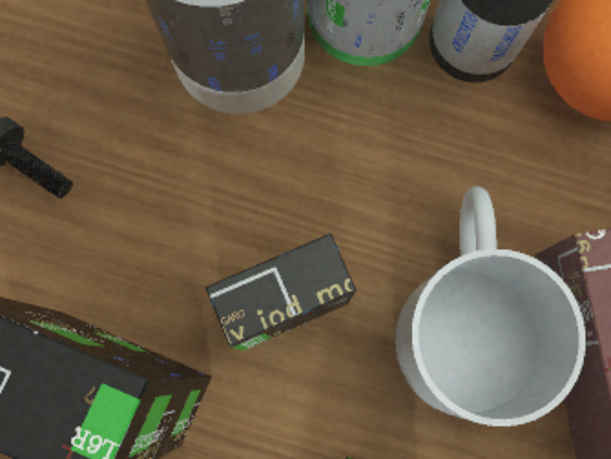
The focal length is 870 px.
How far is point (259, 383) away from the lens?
473 mm

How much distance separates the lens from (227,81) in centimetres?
44.0

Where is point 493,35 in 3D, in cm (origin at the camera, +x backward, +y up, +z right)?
(-42.8, 9.7, 9.4)

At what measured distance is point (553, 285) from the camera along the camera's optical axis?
1.347 ft

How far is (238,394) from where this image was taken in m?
0.47

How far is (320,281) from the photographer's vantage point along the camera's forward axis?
0.40 metres

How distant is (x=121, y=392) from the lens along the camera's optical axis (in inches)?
11.19

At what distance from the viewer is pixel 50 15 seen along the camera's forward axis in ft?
1.66

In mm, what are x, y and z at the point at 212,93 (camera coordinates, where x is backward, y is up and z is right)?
(-466, 73, -50)

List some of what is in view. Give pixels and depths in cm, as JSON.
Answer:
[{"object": "box", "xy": [28, 381], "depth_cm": 28.5}]

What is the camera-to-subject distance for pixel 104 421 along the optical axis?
283 millimetres
